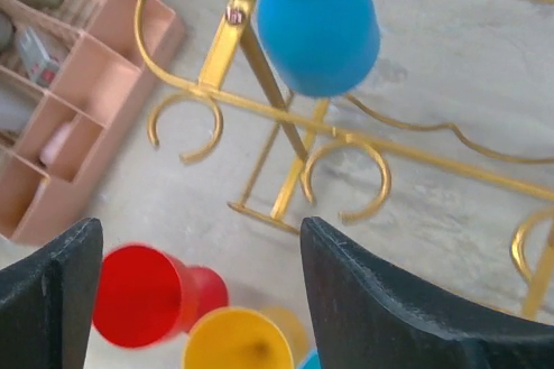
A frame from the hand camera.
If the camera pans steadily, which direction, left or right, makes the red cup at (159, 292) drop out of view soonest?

Right.

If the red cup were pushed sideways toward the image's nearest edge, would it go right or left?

Left.

